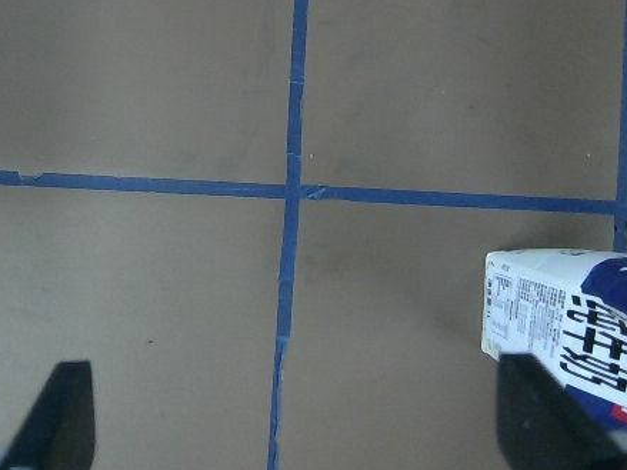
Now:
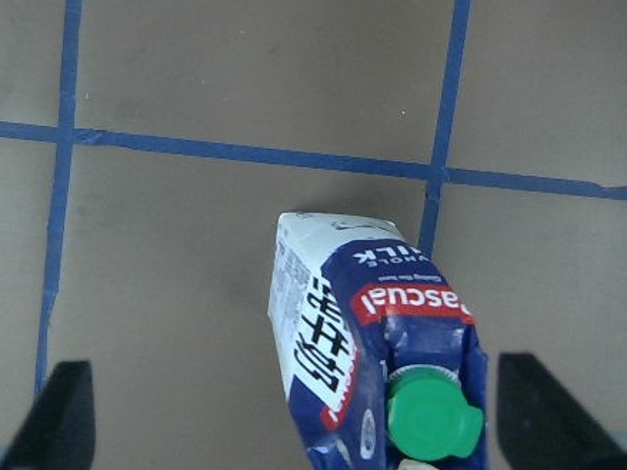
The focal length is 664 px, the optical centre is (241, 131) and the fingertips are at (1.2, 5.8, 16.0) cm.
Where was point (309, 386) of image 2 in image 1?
[590, 391]
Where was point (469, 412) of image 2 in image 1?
out of view
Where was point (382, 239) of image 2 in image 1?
out of view
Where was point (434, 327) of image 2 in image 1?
out of view
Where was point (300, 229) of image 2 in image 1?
[525, 261]
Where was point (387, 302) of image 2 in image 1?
out of view
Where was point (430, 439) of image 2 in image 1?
out of view
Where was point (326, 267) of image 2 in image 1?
[588, 284]
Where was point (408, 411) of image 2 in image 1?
out of view
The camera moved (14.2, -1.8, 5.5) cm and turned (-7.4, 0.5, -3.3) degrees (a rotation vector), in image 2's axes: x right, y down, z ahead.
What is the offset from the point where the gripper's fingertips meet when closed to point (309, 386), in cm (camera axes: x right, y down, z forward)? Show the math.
Same point in image 1: (590, 391)
Lens distortion: small
Corrected for the turn = (590, 391) rotated by (7.4, -0.5, 3.3) degrees = (556, 314)
Disparity in x = 556 − 309 = 247 px
Pixels from centre = 556 − 241 = 315 px
Depth = (focal length × move right − pixels from centre × move ahead) ÷ disparity = (664 × 14.2 − 315 × 5.5) ÷ 247 = (9428.8 − 1732.5) ÷ 247 = 7696.3 ÷ 247 = 31.2 cm
Right of the camera = (x − centre x) × depth ÷ focal length = (309 − 241) × 31.2 ÷ 664 = 3.2 cm
Down from the camera = (y − centre y) × depth ÷ focal length = (386 − 131) × 31.2 ÷ 664 = 12.0 cm
Offset = (right, down, depth) − fingertips = (3.2, 12.0, 31.2) − (1.2, 5.8, 16.0) = (2.0, 6.2, 15.2) cm
Is that point where the fingertips would close? no
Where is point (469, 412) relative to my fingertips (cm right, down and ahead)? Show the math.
Same point in image 1: out of view, so can't triangulate
Estimated depth ≈ 24.3 cm
Right of the camera = (x − centre x) × depth ÷ focal length = (469 − 241) × 24.3 ÷ 664 = 8.3 cm
Down from the camera = (y − centre y) × depth ÷ focal length = (412 − 131) × 24.3 ÷ 664 = 10.3 cm
Offset = (right, down, depth) − fingertips = (8.3, 10.3, 24.3) − (1.2, 5.8, 16.0) = (7.1, 4.5, 8.3) cm
Is that point where the fingertips would close? no
